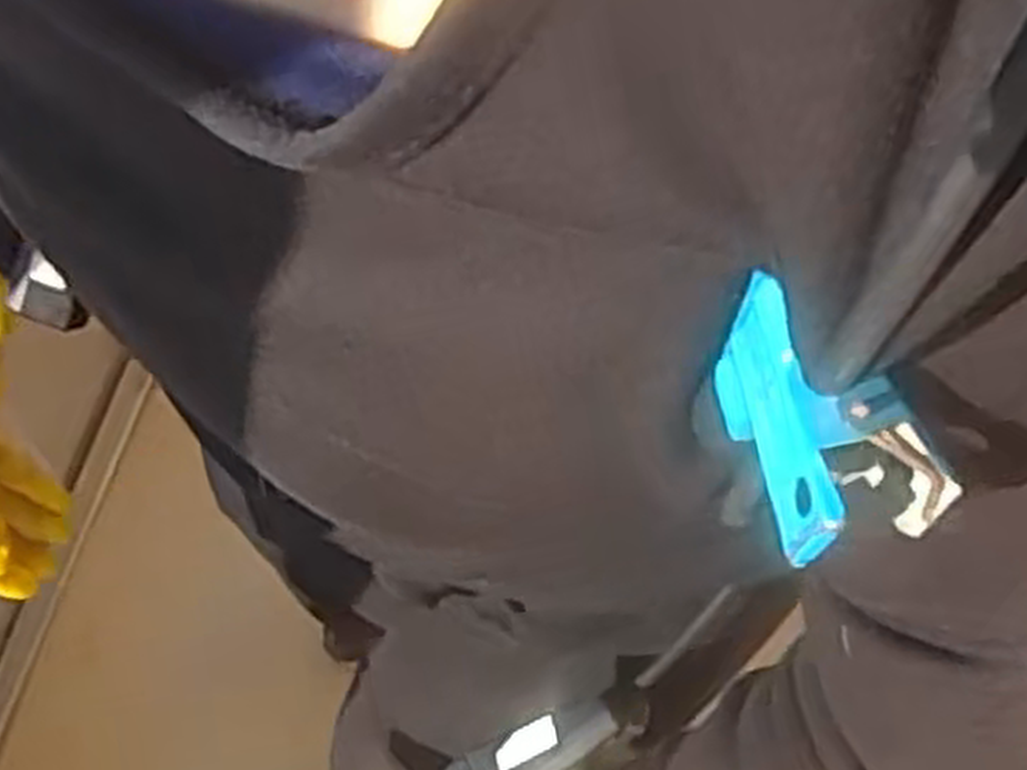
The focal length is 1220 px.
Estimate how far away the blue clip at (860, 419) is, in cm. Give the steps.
Endpoints: (751, 274), (926, 533)
Real size ≈ 4.0 cm
Apparent size = √((926 - 751)² + (533 - 274)²) = 313 px
Distance from the camera = focal length · real size / apparent size = 1220 · 4.0 / 313 = 15.6 cm
